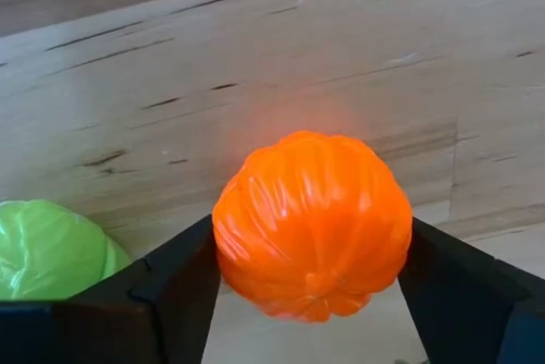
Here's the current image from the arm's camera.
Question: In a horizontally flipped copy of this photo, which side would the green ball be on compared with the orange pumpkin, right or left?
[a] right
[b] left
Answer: a

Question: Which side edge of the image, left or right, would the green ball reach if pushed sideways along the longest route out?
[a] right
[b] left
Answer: a

